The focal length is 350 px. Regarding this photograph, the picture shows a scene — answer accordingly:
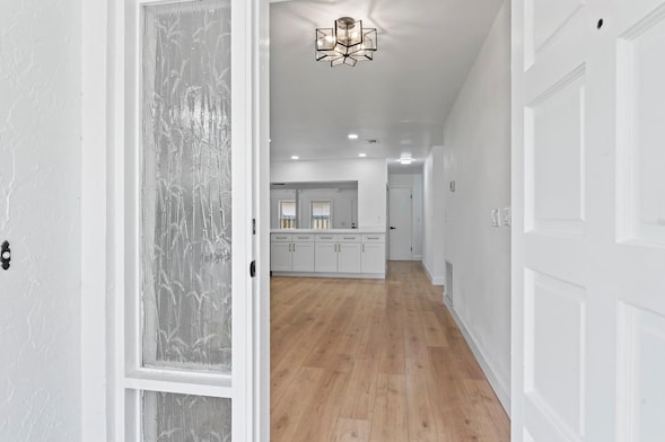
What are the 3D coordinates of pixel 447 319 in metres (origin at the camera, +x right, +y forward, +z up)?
(1.23, 3.72, -1.06)

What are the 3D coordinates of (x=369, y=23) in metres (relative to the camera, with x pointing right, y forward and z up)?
(0.23, 2.16, 1.22)

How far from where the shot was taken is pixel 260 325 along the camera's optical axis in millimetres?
1134

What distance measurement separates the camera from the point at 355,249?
21.4 feet

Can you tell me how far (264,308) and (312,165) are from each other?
6165 mm

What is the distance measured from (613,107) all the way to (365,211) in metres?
6.31

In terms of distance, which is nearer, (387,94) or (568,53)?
(568,53)

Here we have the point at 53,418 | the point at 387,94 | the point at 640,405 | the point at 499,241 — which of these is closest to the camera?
the point at 640,405

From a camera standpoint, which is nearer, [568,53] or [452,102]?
[568,53]

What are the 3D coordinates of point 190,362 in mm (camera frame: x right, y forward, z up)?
(-485, 1201, -484)

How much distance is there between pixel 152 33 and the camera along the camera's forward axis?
1.23 metres

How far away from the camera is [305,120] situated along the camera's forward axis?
14.2 ft

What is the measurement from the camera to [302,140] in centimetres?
542

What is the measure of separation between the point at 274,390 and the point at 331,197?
6537mm

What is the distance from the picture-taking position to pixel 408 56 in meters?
2.61

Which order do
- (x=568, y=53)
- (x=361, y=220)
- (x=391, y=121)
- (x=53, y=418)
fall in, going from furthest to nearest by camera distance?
(x=361, y=220), (x=391, y=121), (x=53, y=418), (x=568, y=53)

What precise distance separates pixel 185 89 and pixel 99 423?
3.73 feet

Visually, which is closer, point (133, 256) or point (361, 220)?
point (133, 256)

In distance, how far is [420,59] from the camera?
265 centimetres

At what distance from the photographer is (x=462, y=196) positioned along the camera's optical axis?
3.20 metres

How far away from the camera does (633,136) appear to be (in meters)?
0.60

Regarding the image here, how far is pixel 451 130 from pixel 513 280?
3.13 meters

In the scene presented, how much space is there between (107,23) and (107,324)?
38.4 inches
